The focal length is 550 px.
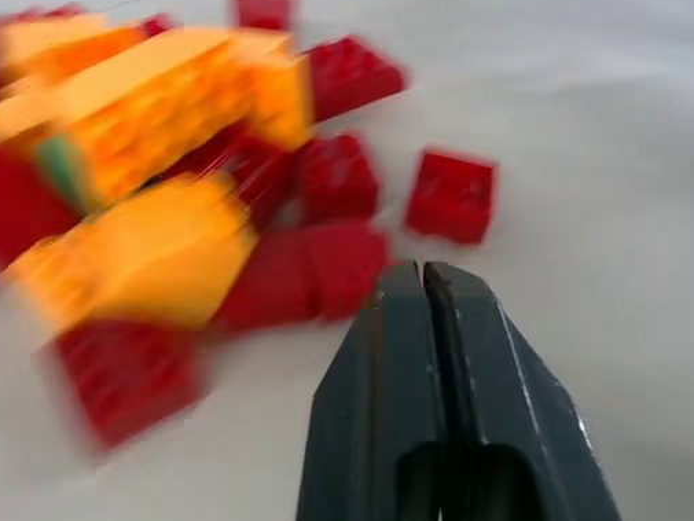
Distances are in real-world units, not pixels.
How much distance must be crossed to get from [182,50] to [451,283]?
0.485 feet

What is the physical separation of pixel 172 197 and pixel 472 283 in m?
0.12

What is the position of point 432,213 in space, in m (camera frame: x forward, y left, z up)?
(0.208, -0.033, 0.018)

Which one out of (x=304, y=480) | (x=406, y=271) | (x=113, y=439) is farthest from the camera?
(x=113, y=439)

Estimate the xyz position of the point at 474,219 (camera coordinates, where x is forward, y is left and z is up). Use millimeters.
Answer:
(202, -48, 16)

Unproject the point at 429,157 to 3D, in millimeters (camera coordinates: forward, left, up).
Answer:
(214, -33, 41)

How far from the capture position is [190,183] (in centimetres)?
17.7

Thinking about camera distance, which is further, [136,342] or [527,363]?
[136,342]

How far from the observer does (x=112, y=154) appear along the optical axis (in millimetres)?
171

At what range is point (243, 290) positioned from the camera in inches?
6.97

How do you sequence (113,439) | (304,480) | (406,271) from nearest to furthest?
(304,480), (406,271), (113,439)

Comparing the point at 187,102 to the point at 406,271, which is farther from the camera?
the point at 187,102

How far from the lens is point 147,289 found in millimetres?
162

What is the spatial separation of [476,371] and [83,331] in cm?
13.7

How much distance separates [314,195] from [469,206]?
0.06 meters

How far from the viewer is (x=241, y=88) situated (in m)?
0.20

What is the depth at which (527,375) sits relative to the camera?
64 millimetres

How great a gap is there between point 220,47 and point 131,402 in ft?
0.40

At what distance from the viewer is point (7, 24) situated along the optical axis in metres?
0.23

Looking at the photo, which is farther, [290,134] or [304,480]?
[290,134]

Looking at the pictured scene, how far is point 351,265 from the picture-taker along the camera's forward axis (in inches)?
7.21

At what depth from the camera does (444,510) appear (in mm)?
66

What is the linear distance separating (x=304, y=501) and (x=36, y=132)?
17.3 centimetres
